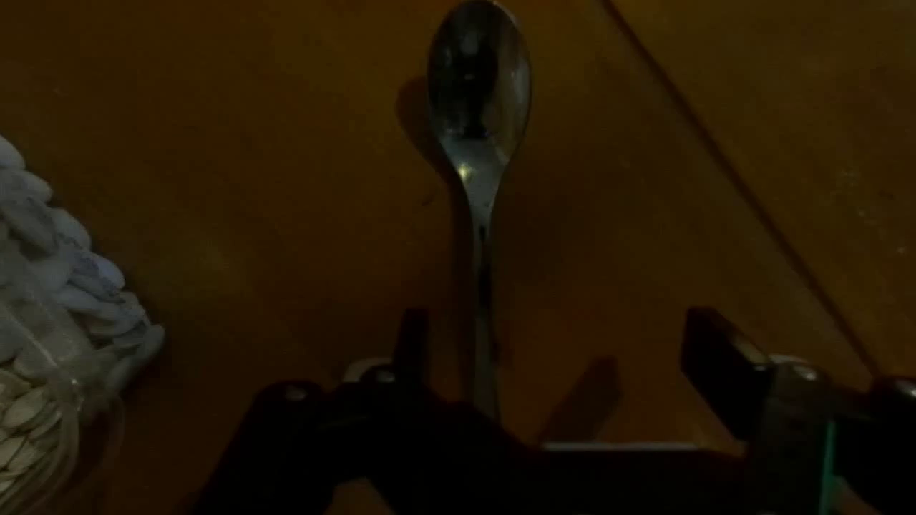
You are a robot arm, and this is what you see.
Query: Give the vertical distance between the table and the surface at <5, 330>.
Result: 31 millimeters.
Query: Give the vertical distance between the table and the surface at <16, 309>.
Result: 30 millimeters.
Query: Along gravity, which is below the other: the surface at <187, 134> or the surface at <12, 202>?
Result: The surface at <187, 134>.
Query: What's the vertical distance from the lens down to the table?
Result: 182 millimeters.
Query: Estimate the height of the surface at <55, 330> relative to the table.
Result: 29 millimeters.
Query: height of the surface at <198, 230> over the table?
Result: 0 millimeters.
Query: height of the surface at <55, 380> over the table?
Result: 30 millimeters.
